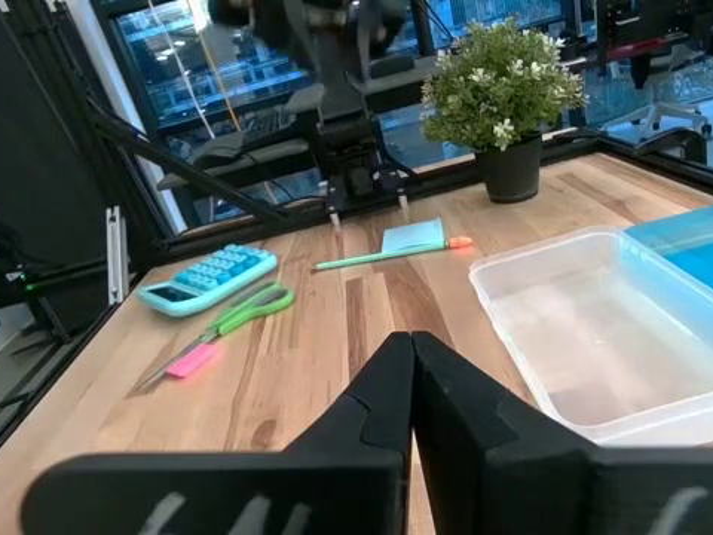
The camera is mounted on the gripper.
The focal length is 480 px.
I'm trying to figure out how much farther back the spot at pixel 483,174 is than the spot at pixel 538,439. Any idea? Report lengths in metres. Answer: 0.571 m
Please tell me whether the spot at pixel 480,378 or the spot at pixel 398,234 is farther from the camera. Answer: the spot at pixel 398,234
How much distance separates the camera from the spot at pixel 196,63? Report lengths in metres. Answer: 3.528 m
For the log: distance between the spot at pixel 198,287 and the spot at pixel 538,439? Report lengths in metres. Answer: 0.573 m
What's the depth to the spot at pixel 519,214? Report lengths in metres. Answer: 0.593 m
